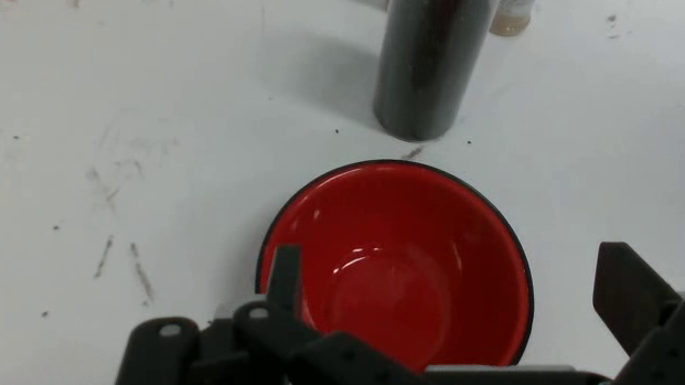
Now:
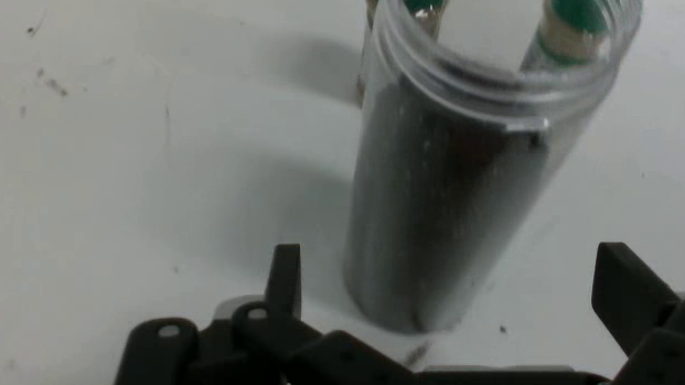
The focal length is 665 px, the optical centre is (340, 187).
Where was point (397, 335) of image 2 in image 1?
[403, 143]
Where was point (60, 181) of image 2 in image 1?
[196, 46]
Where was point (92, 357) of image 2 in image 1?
[221, 143]
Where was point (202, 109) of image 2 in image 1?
[284, 9]
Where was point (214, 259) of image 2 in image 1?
[292, 96]
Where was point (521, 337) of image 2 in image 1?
[478, 147]
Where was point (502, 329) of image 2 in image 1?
[469, 142]
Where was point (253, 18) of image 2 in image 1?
out of view
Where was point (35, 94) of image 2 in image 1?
out of view
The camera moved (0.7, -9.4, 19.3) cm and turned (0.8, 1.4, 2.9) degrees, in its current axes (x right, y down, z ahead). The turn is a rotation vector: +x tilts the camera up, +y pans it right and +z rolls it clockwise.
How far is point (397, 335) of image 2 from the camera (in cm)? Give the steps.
Same point in image 1: (403, 143)
Lens distortion: small
Without the rotation = (403, 143) rotated by (-0.8, -1.4, -2.9) degrees = (385, 150)
Parallax in y = 150 - 335 = -185 px
Pixels from centre = 150 - 187 = -37 px
Depth = (focal length * move down - pixels from centre * move ahead) / parallax = (665 * (-9.4) - (-37) * 19.3) / (-185) = (-6251 - (-714.1)) / (-185) = -5536.9 / (-185) = 29.9 cm
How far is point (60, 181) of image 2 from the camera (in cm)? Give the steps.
Same point in image 1: (196, 46)
Lens distortion: small
Without the rotation = (196, 46) rotated by (-0.8, -1.4, -2.9) degrees = (173, 63)
Parallax in y = 63 - 181 = -118 px
Pixels from centre = 63 - 187 = -124 px
Depth = (focal length * move down - pixels from centre * move ahead) / parallax = (665 * (-9.4) - (-124) * 19.3) / (-118) = (-6251 - (-2393.2)) / (-118) = -3857.8 / (-118) = 32.7 cm
